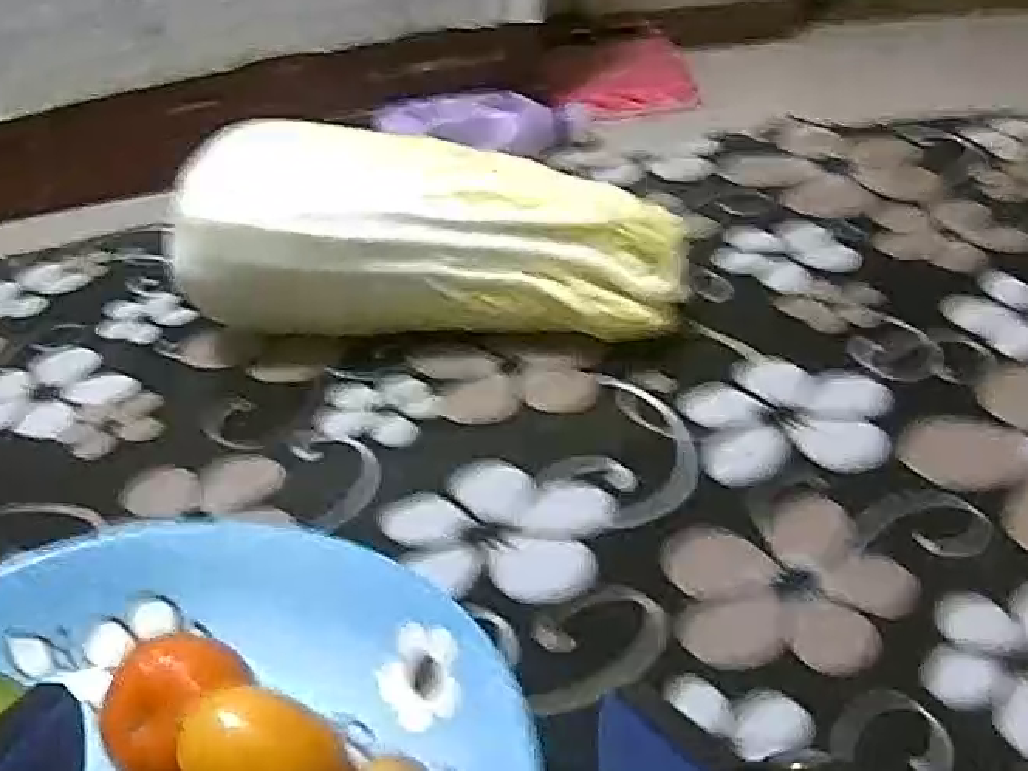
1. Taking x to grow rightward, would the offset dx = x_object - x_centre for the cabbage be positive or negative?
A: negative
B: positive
A: negative
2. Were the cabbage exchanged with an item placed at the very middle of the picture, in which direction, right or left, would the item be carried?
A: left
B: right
A: left
